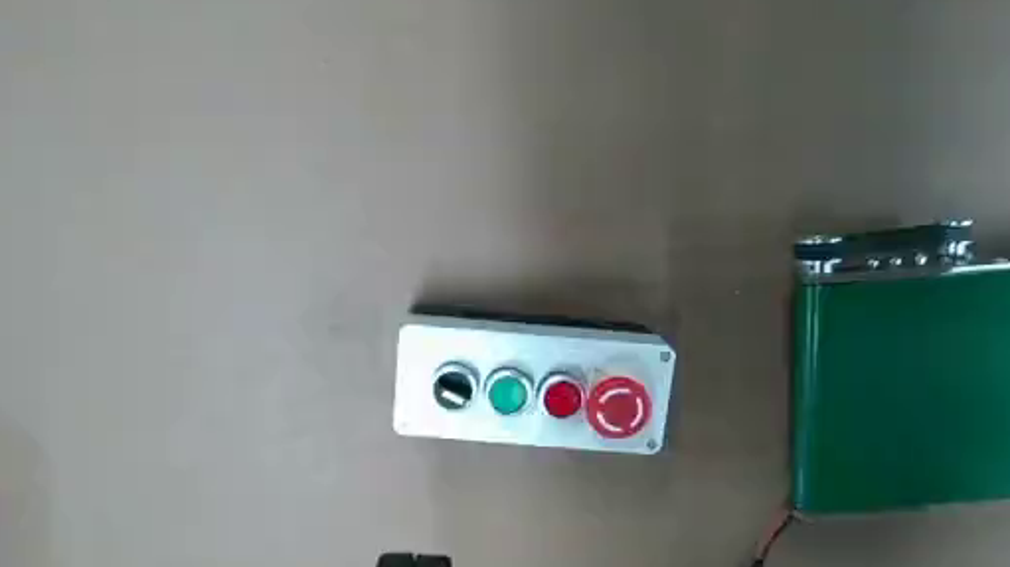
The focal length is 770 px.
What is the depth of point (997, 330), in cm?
47.3
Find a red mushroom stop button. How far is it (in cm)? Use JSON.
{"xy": [619, 409], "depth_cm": 45.8}
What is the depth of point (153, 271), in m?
0.525
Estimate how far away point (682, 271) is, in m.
0.526
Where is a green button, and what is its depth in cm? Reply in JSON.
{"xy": [508, 390], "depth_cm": 46.6}
